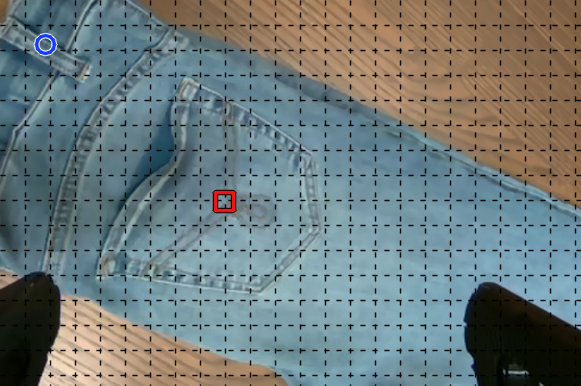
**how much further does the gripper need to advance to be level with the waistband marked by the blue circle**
roughly 23.4 centimeters

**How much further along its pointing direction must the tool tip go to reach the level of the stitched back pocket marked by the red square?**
roughly 21.6 centimeters

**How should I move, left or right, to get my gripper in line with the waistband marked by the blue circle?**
left

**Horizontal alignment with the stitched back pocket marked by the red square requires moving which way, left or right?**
left

